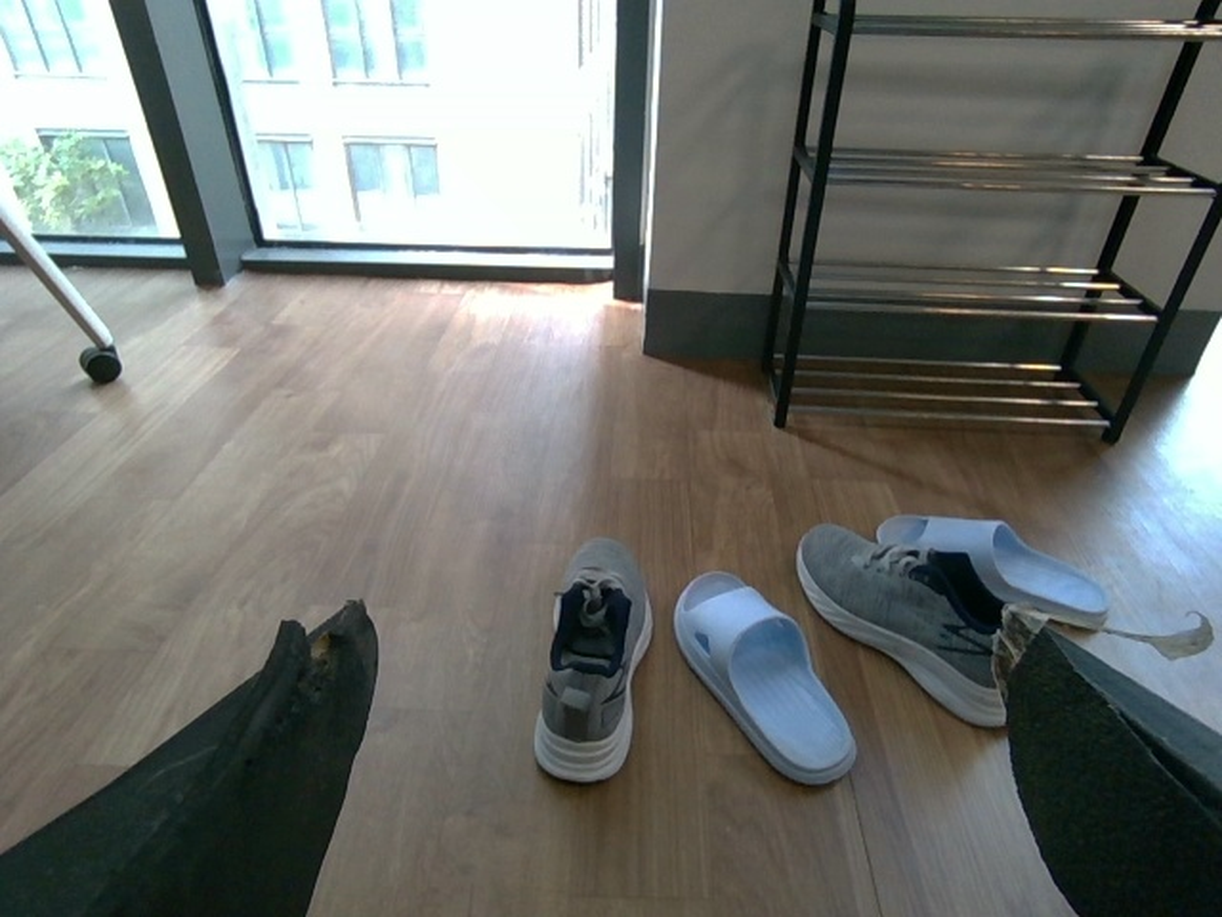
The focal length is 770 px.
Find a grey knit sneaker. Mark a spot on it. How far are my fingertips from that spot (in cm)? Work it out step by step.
Where the fingertips would meet: at (676, 629), depth ≈ 10.2 cm
Grey knit sneaker: at (913, 602), depth ≈ 73.2 cm
Ahead = object depth − fingertip depth = 73.2 − 10.2 = 63.0 cm
Right of the fingertips ≈ 28.4 cm
Down from the fingertips ≈ 10.7 cm
Straight-line distance = √(ahead² + right² + down²) = √(63.0² + 28.4² + 10.7²) = 69.9 cm
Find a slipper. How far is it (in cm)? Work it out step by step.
Location: (745, 648)
Edges: (693, 583), (845, 772)
Apparent span = √((845 − 693)² + (772 − 583)²) = 243 px
True span ≈ 22.2 cm
Distance from the camera = focal length × true span ÷ apparent span = 770 × 22.2 ÷ 243 = 70.3 cm
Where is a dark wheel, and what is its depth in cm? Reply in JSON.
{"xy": [100, 362], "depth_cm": 125.3}
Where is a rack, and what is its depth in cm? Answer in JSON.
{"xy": [1045, 392], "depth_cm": 118.5}
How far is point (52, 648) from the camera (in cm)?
76.2
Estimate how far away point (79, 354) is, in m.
1.352
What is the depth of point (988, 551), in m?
0.738
